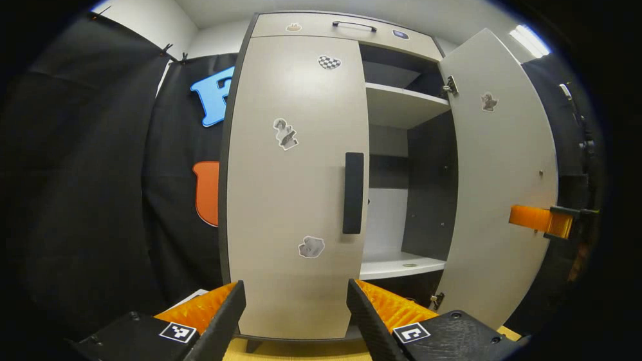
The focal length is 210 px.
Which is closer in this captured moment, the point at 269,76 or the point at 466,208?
the point at 269,76

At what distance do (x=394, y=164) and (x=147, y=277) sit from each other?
105.4 cm

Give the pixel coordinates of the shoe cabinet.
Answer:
(336,24)

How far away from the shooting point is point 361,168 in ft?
1.014

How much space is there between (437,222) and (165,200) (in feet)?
3.083

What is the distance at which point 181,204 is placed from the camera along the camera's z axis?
0.657m

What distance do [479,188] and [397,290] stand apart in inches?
17.57

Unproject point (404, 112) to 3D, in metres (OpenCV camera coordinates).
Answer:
(0.224, -0.205, 0.488)

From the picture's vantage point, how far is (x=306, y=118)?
0.335 metres

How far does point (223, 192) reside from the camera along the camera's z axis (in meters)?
0.314

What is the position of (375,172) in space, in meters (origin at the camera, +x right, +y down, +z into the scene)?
(0.175, -0.032, 0.643)

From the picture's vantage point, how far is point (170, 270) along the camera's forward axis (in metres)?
0.610

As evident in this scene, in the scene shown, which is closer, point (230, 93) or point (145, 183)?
point (230, 93)

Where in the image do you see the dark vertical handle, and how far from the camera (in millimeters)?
(353, 194), 309 millimeters

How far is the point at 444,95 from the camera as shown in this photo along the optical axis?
0.402 metres

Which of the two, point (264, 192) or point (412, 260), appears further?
point (412, 260)

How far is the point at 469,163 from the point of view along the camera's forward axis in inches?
13.80

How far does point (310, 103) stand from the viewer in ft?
1.105

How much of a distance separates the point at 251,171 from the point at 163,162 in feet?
1.996
